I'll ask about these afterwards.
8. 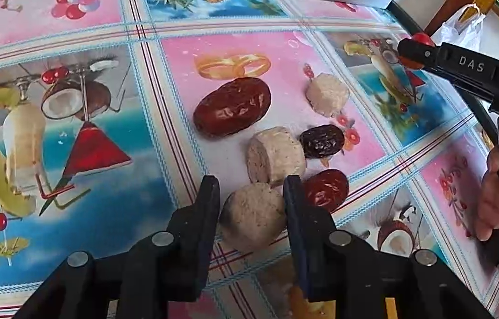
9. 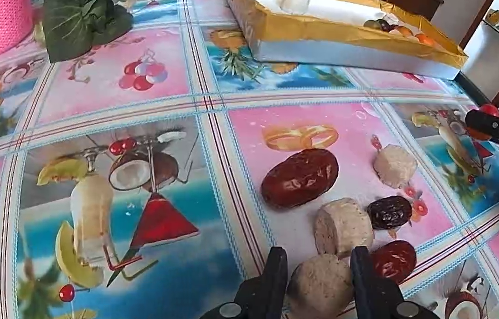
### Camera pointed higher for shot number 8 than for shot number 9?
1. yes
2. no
2. no

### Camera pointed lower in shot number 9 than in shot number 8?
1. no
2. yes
1. no

